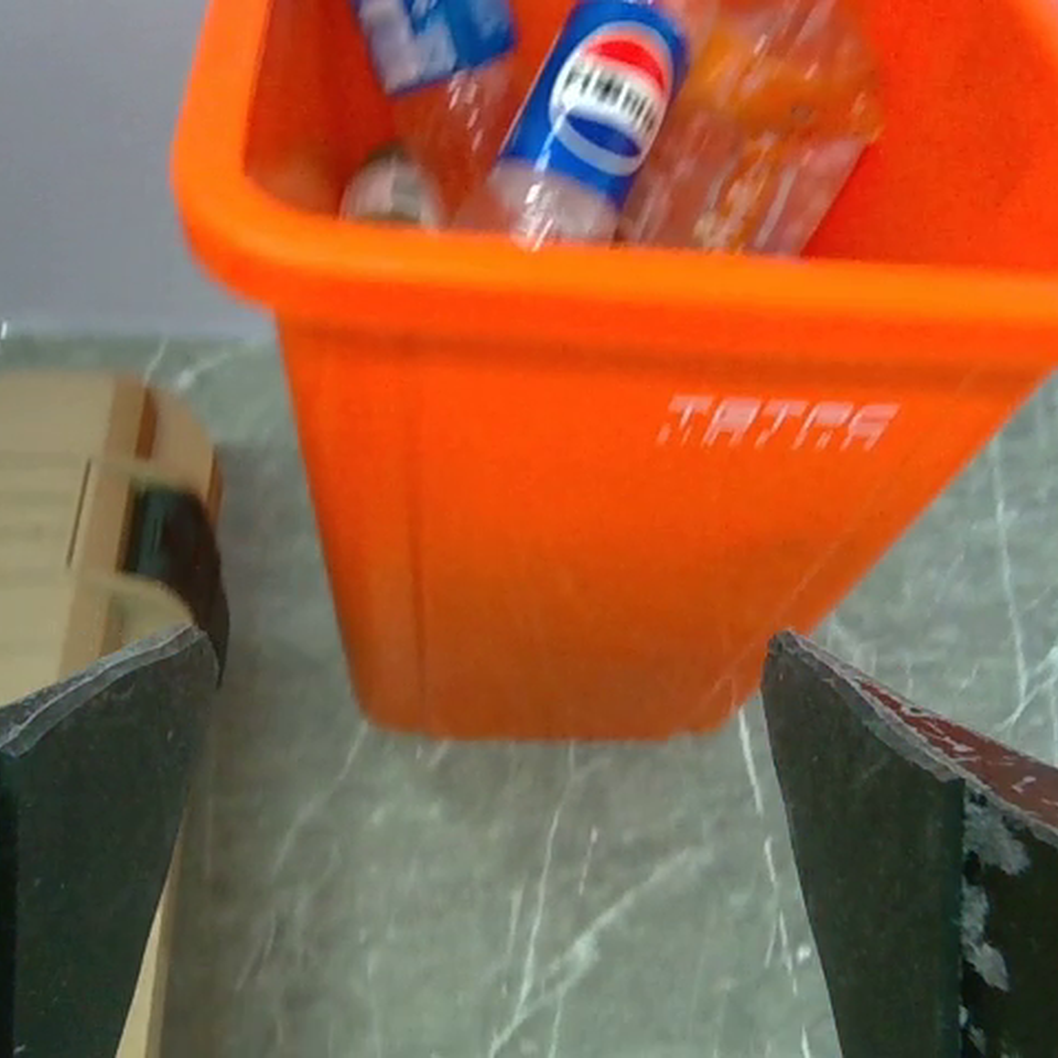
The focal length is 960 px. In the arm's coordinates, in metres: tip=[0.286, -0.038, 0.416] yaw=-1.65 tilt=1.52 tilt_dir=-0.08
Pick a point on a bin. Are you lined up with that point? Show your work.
Bin: at (633, 439)
Spot straight below the gripper: (409, 1045)
Gap right in the picture ≈ 0.052 m
Gap up in the picture ≈ 0.136 m
Picture right, in the arm's axes = (cos(yaw), sin(yaw)) = (cos(-1.65), sin(-1.65)) = (-0.079, -0.997)
Picture up, in the arm's axes = (-sin(yaw), cos(yaw)) = (0.997, -0.079)
Move = gap right × picture right + gap up × picture up = 0.052 × (-0.079, -0.997) + 0.136 × (0.997, -0.079) = (0.131, -0.063) m
New position = tip + move = (0.286, -0.038) + (0.131, -0.063) = (0.417, -0.101) m
Distance to move = √(0.131² + (-0.063)²) = 0.145 m
Lined up (within 0.02 m)? 0.145 ≥ 0.02, so no
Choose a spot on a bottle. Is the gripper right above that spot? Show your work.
Bottle: at (549, 199)
Spot straight below the gripper: (409, 1045)
Gap right in the picture ≈ 0.024 m
Gap up in the picture ≈ 0.250 m
Picture right, in the arm's axes = (cos(yaw), sin(yaw)) = (cos(-1.65), sin(-1.65)) = (-0.079, -0.997)
Picture up, in the arm's axes = (-sin(yaw), cos(yaw)) = (0.997, -0.079)
Move = gap right × picture right + gap up × picture up = 0.024 × (-0.079, -0.997) + 0.250 × (0.997, -0.079) = (0.247, -0.044) m
New position = tip + move = (0.286, -0.038) + (0.247, -0.044) = (0.533, -0.082) m
Distance to move = √(0.247² + (-0.044)²) = 0.251 m
Lined up (within 0.02 m)? 0.251 ≥ 0.02, so no
